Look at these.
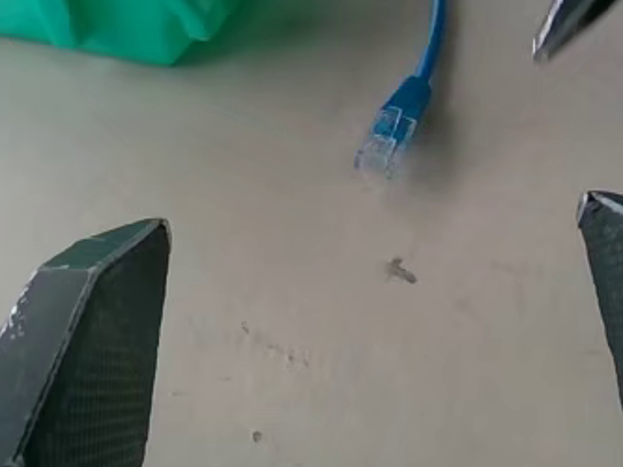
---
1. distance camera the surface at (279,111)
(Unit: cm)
around 23.0 cm
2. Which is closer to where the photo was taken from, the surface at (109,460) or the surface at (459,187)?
the surface at (109,460)
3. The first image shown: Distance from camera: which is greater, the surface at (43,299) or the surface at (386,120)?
the surface at (386,120)
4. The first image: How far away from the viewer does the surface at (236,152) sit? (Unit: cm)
around 22.0 cm
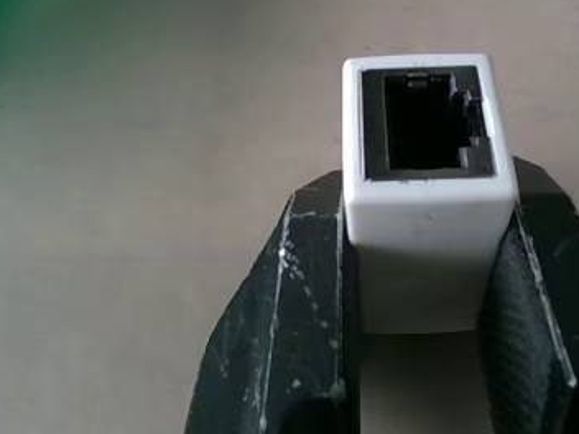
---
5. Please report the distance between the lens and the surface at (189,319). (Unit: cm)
around 9.8 cm
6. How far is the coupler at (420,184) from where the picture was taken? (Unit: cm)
around 6.9 cm
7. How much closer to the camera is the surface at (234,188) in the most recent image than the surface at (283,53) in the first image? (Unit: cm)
14.4 cm
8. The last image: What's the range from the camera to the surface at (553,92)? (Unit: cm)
around 11.2 cm
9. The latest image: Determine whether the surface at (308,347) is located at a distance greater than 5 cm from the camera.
yep
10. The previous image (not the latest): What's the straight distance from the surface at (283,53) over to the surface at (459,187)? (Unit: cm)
around 8.7 cm
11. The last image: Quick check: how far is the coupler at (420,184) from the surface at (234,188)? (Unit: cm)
around 4.4 cm
